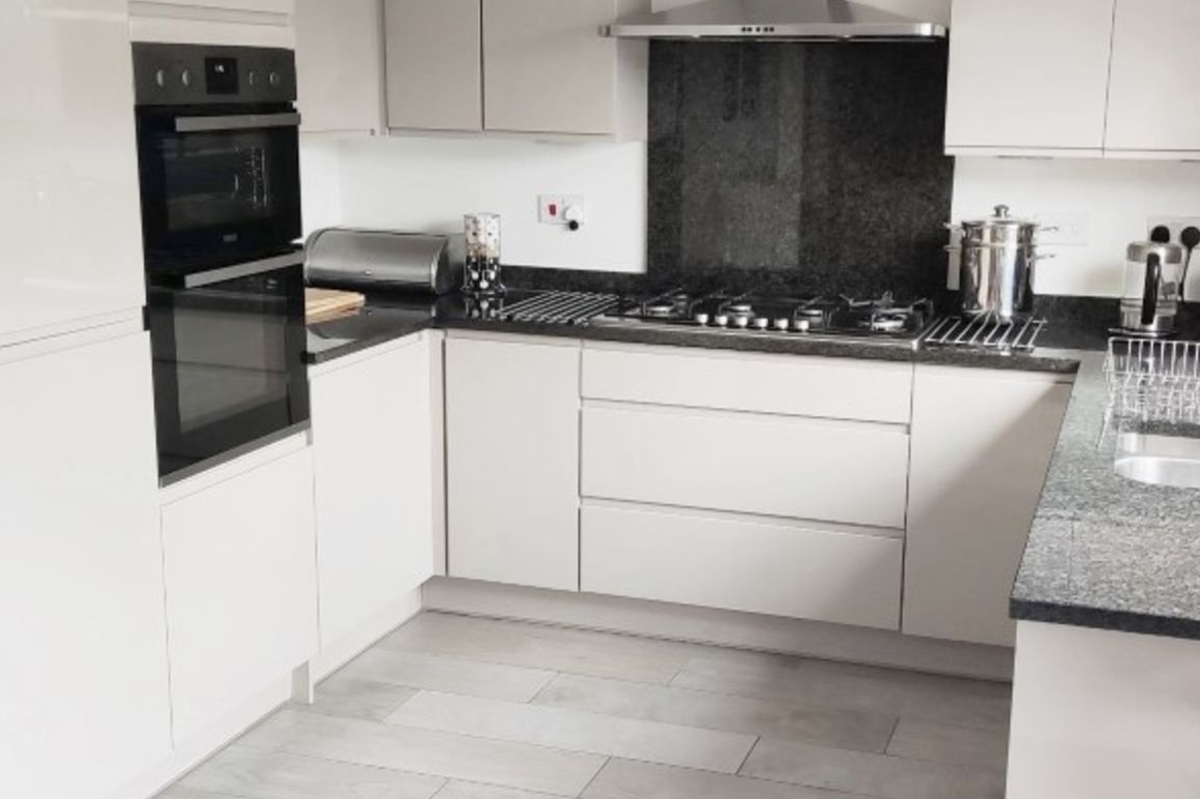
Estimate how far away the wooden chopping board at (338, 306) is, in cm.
420.3
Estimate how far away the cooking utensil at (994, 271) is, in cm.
411.3
